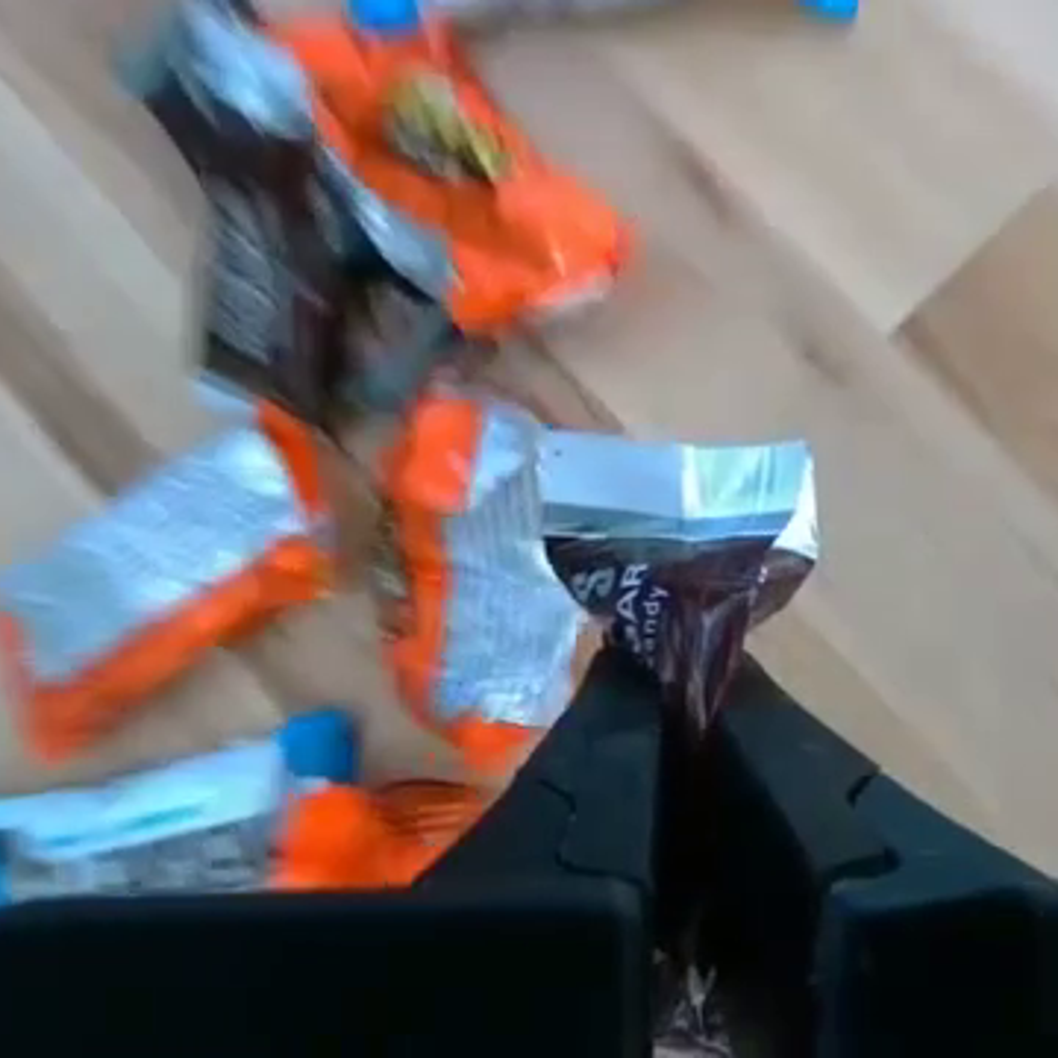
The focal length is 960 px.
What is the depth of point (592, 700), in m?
0.09
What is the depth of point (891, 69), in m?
0.17
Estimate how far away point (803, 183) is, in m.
0.17
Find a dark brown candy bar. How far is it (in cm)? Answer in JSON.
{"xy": [677, 518], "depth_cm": 9.3}
